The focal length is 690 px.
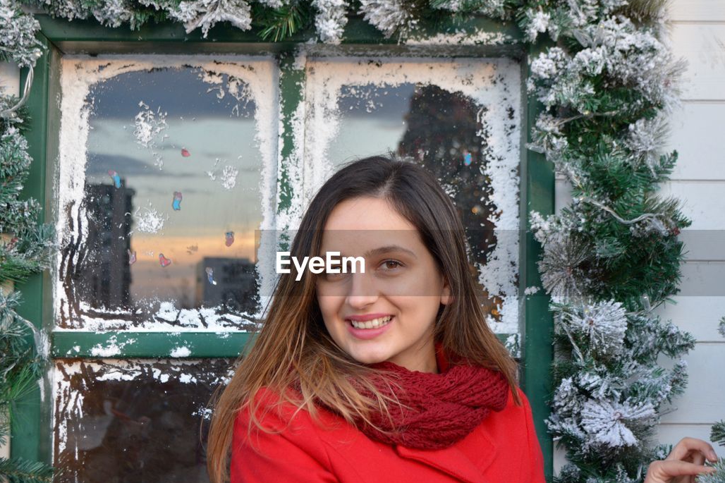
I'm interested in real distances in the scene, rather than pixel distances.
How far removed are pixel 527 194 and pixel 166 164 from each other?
1.09 m

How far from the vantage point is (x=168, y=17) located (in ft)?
6.46

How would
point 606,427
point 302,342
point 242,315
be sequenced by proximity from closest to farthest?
point 302,342, point 606,427, point 242,315

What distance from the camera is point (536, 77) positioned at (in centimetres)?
195

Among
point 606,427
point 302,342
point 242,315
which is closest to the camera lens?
point 302,342

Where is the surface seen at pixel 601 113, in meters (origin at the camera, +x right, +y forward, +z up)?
(0.66, 1.87, 0.35)

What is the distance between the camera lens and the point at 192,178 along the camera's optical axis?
2.13 m

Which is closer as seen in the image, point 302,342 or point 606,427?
point 302,342

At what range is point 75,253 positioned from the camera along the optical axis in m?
2.11

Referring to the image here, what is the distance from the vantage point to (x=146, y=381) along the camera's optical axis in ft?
6.77

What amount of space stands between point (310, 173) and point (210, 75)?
430 mm

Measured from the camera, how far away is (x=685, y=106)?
6.56 ft

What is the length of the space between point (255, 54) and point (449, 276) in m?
1.01

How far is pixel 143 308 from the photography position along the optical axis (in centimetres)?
210

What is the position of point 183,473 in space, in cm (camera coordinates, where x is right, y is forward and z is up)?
(-54, 206, -69)

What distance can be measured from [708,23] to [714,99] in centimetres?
22

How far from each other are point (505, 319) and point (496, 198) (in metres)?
0.37

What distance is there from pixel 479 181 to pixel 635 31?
0.59 metres

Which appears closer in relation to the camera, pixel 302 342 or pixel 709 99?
pixel 302 342

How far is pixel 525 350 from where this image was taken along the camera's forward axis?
196cm

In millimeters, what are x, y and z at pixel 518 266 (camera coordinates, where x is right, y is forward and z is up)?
(470, 2056, -77)

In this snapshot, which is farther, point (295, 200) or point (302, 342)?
point (295, 200)

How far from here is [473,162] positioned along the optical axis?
2.08m
